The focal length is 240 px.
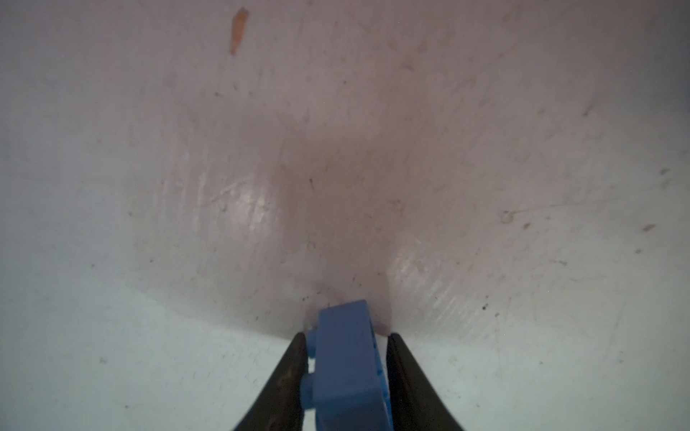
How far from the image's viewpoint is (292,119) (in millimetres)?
67

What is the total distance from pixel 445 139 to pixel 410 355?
0.212 feet

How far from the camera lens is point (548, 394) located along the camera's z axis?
4.86 inches

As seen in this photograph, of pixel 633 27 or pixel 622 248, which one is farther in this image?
pixel 622 248

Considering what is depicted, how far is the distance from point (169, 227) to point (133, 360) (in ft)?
0.209

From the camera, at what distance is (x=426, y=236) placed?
3.32 inches

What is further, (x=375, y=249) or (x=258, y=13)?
(x=375, y=249)

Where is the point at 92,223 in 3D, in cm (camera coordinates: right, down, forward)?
(-7.9, 0.3, 7.5)

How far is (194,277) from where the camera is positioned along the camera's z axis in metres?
0.085

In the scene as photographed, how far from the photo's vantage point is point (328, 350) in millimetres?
77

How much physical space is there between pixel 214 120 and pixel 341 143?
3.5 cm

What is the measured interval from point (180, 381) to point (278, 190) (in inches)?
3.80

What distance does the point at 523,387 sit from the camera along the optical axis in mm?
120

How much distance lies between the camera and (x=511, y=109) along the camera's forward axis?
0.069 meters

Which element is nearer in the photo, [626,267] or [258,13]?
[258,13]

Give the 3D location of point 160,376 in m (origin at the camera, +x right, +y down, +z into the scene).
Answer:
(-0.080, 0.066, 0.103)

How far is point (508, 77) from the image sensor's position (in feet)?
0.215
